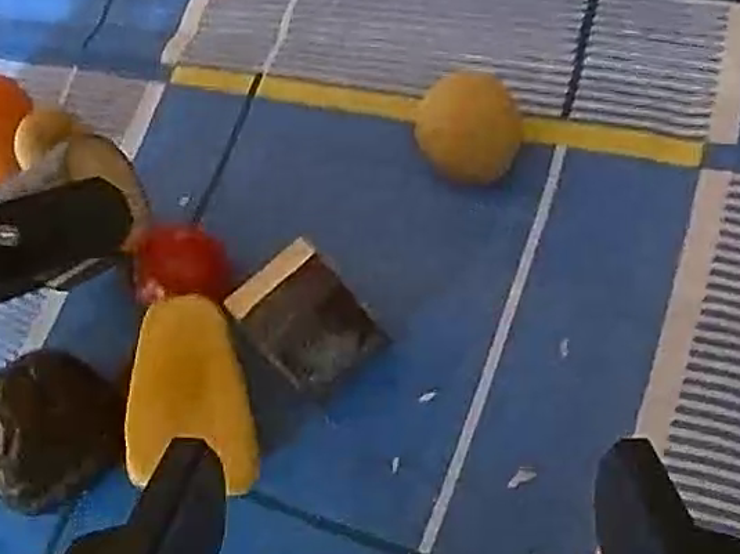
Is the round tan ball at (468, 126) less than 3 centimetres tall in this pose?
Yes.
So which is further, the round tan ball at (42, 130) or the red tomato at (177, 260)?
The round tan ball.
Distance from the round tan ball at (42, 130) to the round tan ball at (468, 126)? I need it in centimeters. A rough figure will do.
14 centimetres.
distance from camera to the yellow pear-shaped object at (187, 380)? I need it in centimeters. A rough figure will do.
18 centimetres.
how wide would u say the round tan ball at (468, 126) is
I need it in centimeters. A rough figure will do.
3 centimetres.
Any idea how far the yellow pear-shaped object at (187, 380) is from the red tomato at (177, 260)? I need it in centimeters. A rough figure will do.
4 centimetres.
